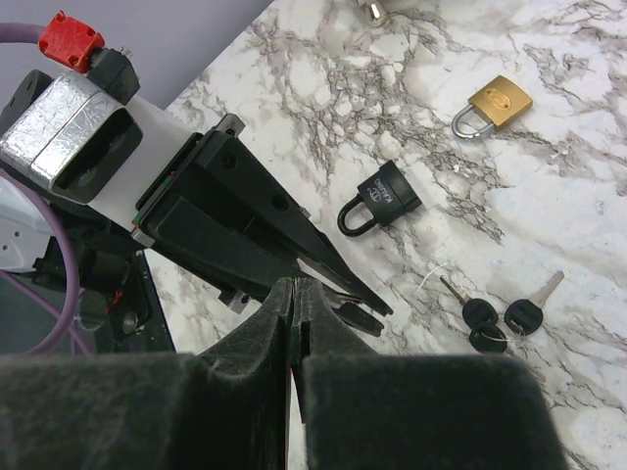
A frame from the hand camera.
**Question:** How far into the scene is pixel [245, 244], counting from the camera?
[A] 7 inches
[B] 11 inches
[C] 5 inches
[D] 18 inches
**Answer:** A

**Question:** How far into the scene is pixel [490, 234], counting from the camera?
[A] 10 inches
[B] 7 inches
[C] 14 inches
[D] 5 inches
**Answer:** C

**Question:** How far into the scene is pixel [352, 34], counting from the camera?
[A] 21 inches
[B] 30 inches
**Answer:** A

**Question:** How far into the scene is pixel [155, 449], counting from the camera (inches)? No need to be exact.
**Answer:** 1 inch

**Question:** How far into the scene is pixel [590, 115], counting from the camera?
[A] 7 inches
[B] 14 inches
[C] 4 inches
**Answer:** B

